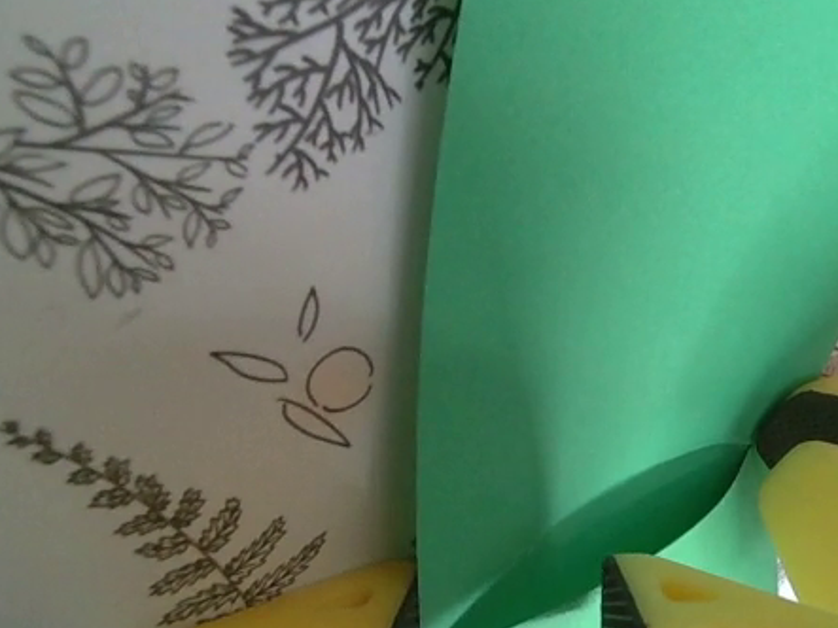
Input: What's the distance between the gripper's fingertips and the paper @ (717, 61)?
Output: 6.8 centimeters
